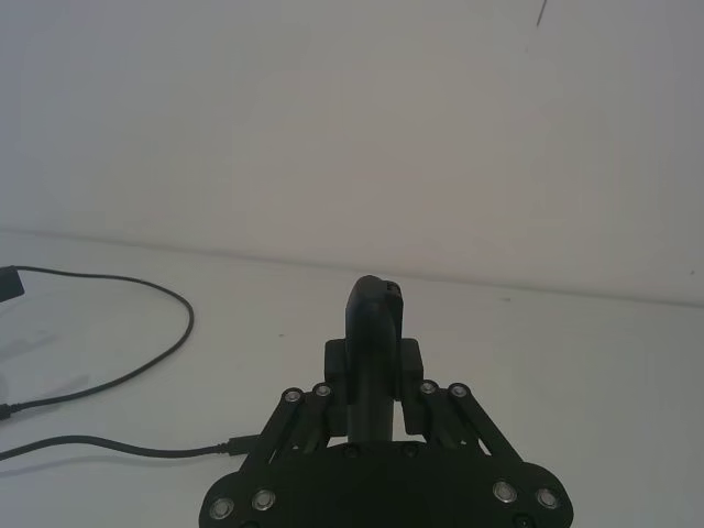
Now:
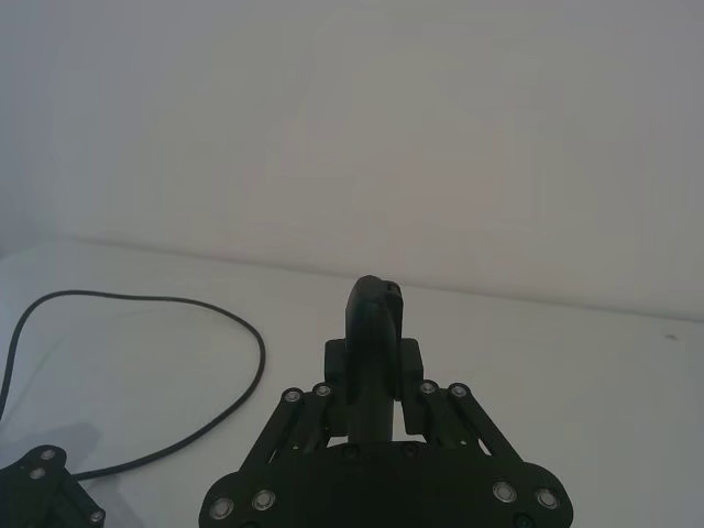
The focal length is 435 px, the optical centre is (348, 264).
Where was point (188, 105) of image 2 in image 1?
[128, 109]
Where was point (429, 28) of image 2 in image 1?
[328, 65]
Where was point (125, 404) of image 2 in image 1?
[69, 356]
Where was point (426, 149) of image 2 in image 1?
[328, 158]
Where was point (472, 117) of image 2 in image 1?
[362, 135]
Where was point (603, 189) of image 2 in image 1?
[459, 195]
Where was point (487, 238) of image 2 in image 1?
[377, 231]
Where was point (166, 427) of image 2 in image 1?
[107, 371]
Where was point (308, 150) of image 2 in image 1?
[233, 154]
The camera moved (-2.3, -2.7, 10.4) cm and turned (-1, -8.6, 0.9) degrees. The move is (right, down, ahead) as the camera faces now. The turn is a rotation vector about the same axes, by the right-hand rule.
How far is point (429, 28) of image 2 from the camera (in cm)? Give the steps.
Same point in image 1: (328, 65)
Lens distortion: small
With the camera's turn undone = (328, 65) rotated by (1, 8.6, -0.9) degrees = (390, 55)
Disparity in x = 390 - 429 = -39 px
Pixels from centre = 390 - 348 = 42 px
Depth = (focal length * move right - pixels from centre * move ahead) / disparity = (435 * (-2.3) - 42 * 10.4) / (-39) = (-1000.5 - 436.8) / (-39) = -1437.3 / (-39) = 36.9 cm
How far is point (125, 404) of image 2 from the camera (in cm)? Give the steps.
Same point in image 1: (69, 356)
Lens distortion: small
With the camera's turn undone = (69, 356) rotated by (1, 8.6, -0.9) degrees = (156, 345)
Disparity in y = 345 - 404 = -59 px
Pixels from centre = 345 - 264 = 81 px
Depth = (focal length * move down - pixels from centre * move ahead) / disparity = (435 * (-2.7) - 81 * 10.4) / (-59) = (-1174.5 - 842.4) / (-59) = -2016.9 / (-59) = 34.2 cm
